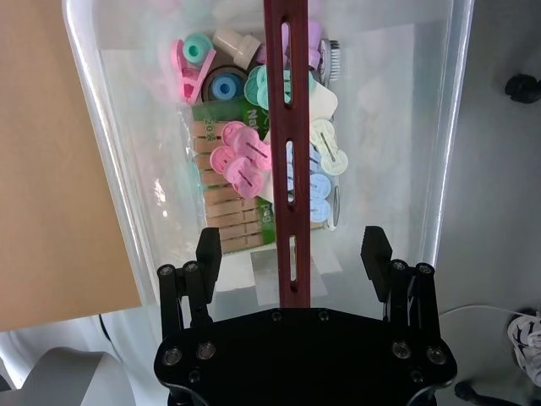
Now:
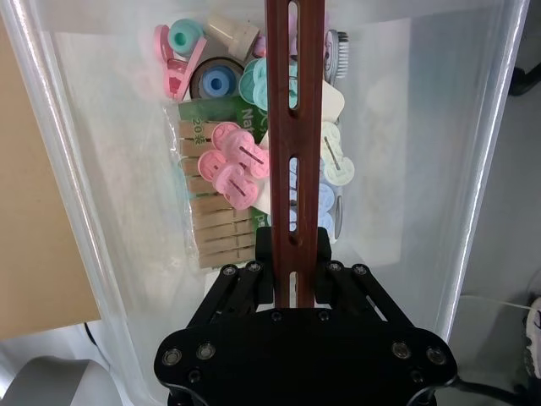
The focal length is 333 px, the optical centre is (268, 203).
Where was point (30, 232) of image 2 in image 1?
[53, 225]
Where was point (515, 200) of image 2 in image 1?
[528, 208]
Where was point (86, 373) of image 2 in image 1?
[100, 366]
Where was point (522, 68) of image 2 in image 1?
[534, 76]
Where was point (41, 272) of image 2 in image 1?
[62, 264]
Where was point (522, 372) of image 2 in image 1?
[540, 388]
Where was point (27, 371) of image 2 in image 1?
[44, 363]
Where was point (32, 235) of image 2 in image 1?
[55, 228]
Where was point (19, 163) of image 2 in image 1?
[45, 160]
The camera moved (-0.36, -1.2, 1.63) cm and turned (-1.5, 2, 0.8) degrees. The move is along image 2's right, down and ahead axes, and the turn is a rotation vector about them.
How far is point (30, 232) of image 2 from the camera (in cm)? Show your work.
Match in image 1: (53, 225)
Lens distortion: small
Corrected for the turn = (53, 225) rotated by (1.5, -2, -0.8) degrees = (37, 220)
Shift in y = 220 - 232 = -12 px
Pixels from centre = 220 - 203 = 17 px
Depth = (focal length × move down - pixels from centre × move ahead) / shift = (333 × (-1.2) - 17 × 1.63) / (-12) = (-399.6 - 27.71) / (-12) = -427.31 / (-12) = 35.6 cm
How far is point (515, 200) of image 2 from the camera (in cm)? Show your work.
Match in image 1: (528, 208)
Lens distortion: small
Corrected for the turn = (528, 208) rotated by (1.5, -2, -0.8) degrees = (510, 196)
Shift in x = 510 - 515 = -5 px, too small to triangulate
Depth ≈ 105.3 cm
